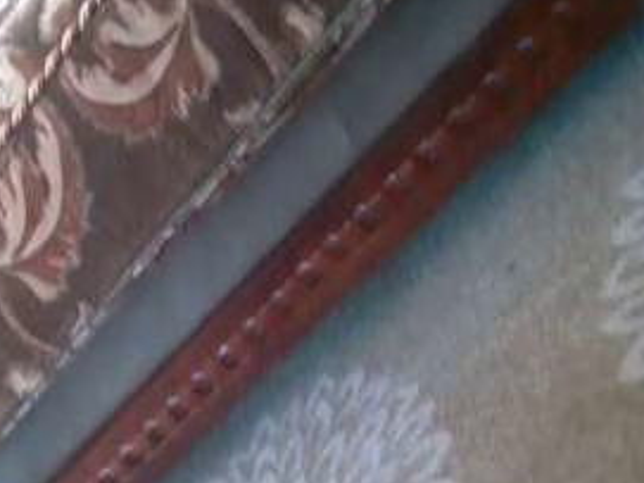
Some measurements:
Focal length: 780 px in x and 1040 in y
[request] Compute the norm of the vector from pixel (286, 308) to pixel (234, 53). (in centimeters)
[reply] 25.1 centimeters
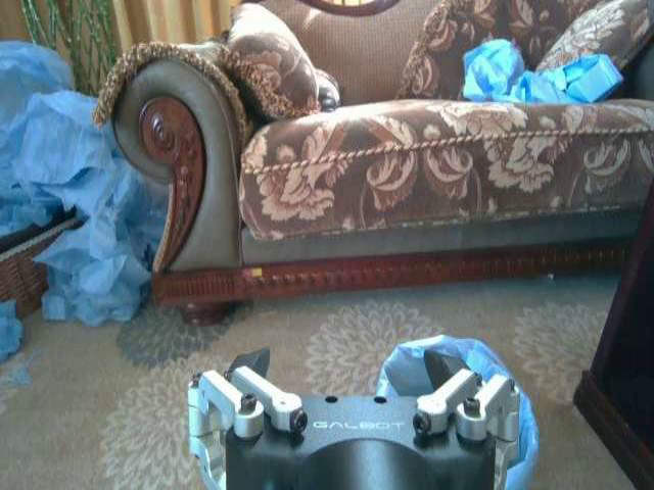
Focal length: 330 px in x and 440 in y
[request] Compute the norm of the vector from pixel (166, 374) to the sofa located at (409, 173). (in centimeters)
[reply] 77.9 centimeters
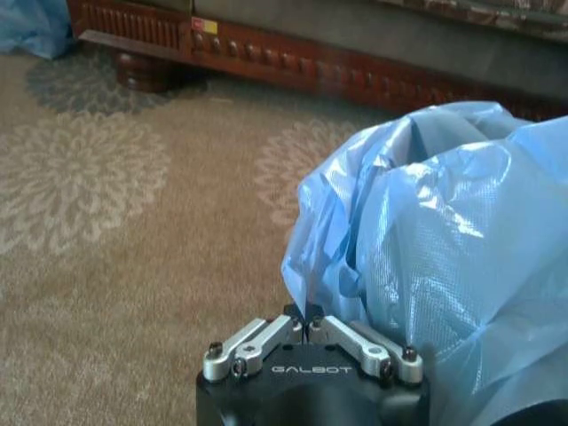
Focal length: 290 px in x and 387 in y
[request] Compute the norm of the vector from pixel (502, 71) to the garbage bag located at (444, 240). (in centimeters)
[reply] 71.8 centimeters
